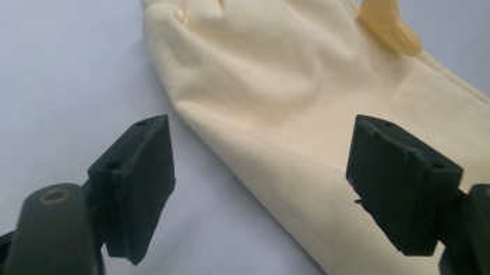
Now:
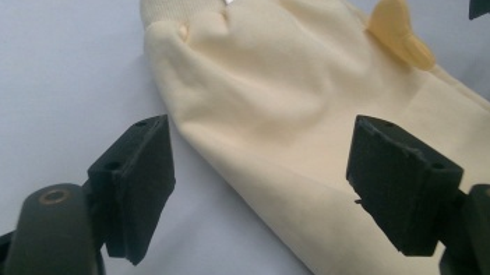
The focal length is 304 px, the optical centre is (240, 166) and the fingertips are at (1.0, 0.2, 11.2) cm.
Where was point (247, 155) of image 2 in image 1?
[241, 133]
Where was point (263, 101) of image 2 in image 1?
[256, 81]
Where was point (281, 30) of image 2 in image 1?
[273, 13]
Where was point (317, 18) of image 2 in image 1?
[308, 4]
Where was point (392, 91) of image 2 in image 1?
[382, 76]
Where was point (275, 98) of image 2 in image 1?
[268, 79]
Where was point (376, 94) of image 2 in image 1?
[365, 78]
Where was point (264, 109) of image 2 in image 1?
[257, 90]
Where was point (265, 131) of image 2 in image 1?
[259, 111]
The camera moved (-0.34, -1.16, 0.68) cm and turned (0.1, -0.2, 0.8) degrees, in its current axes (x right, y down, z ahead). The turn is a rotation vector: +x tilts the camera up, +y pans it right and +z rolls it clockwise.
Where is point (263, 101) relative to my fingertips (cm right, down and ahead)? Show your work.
Match in image 1: (256, 81)
Lens distortion: small
Without the rotation = (256, 81) rotated by (-0.1, 0.2, -0.8) degrees = (256, 81)
Disparity in y = 81 - 101 = -20 px
Pixels from centre = 81 - 166 = -85 px
Depth = (focal length · move down - pixels from centre · move ahead) / disparity = (304 · (-1.16) - (-85) · 0.68) / (-20) = (-352.64 - (-57.8)) / (-20) = -294.84 / (-20) = 14.7 cm
Right of the camera = (x - centre x) · depth / focal length = (263 - 240) · 14.7 / 304 = 1.1 cm
Down from the camera = (y - centre y) · depth / focal length = (101 - 166) · 14.7 / 304 = -3.1 cm
From the fingertips = (right, down, depth) - fingertips = (1.1, -3.1, 14.7) - (1.0, 0.2, 11.2) = (0.1, -3.3, 3.5) cm
Between the fingers? no
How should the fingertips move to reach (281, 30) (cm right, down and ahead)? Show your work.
Match in image 1: (273, 13)
Lens distortion: small
Without the rotation = (273, 13) rotated by (-0.1, 0.2, -0.8) degrees = (272, 13)
Disparity in y = 13 - 30 = -17 px
Pixels from centre = 13 - 166 = -153 px
Depth = (focal length · move down - pixels from centre · move ahead) / disparity = (304 · (-1.16) - (-153) · 0.68) / (-17) = (-352.64 - (-104.04)) / (-17) = -248.6 / (-17) = 14.6 cm
Right of the camera = (x - centre x) · depth / focal length = (281 - 240) · 14.6 / 304 = 2.0 cm
Down from the camera = (y - centre y) · depth / focal length = (30 - 166) · 14.6 / 304 = -6.5 cm
From the fingertips = (right, down, depth) - fingertips = (2.0, -6.5, 14.6) - (1.0, 0.2, 11.2) = (1.0, -6.7, 3.4) cm
Between the fingers? no
